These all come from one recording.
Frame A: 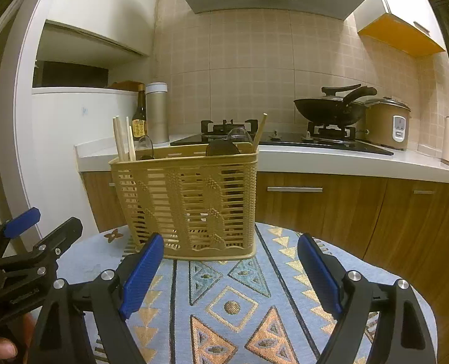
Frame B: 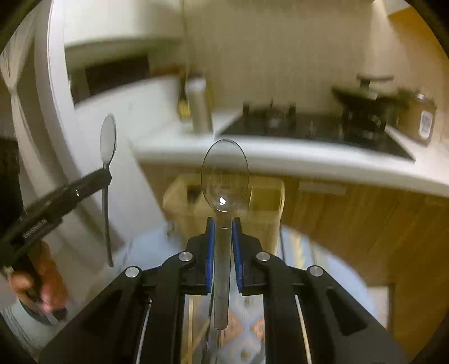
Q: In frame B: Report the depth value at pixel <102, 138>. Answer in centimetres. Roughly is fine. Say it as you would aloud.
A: fourteen centimetres
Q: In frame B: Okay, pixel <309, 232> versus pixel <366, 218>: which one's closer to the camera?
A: pixel <366, 218>
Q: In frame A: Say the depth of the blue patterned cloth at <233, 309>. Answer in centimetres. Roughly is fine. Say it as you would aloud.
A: eighteen centimetres
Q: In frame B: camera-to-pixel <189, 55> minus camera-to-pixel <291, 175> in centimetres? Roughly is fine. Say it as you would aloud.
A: thirty-nine centimetres
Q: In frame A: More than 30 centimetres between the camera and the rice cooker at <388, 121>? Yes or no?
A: yes
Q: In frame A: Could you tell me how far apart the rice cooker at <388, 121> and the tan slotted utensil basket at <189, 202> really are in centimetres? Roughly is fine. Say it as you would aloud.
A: ninety-four centimetres
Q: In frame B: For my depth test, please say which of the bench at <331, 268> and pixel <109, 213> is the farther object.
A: pixel <109, 213>
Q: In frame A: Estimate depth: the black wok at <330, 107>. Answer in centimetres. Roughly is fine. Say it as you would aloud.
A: fifty-six centimetres
